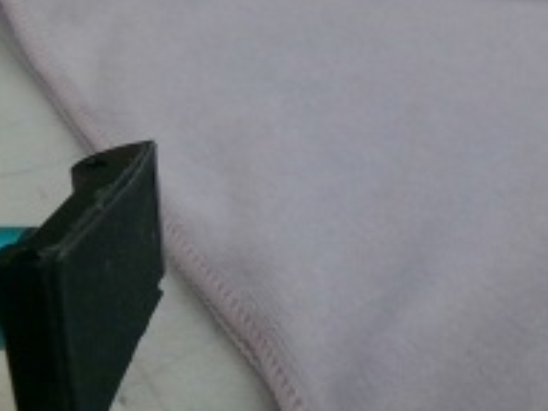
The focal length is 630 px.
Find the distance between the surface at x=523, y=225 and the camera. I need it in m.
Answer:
0.196 m
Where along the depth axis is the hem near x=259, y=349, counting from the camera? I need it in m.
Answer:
0.158 m
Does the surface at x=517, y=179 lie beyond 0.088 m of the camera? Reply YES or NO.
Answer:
YES
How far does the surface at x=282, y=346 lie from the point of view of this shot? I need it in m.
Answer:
0.159 m
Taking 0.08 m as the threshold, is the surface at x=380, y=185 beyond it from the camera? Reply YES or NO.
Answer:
YES
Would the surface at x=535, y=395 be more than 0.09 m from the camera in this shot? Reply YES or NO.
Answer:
YES
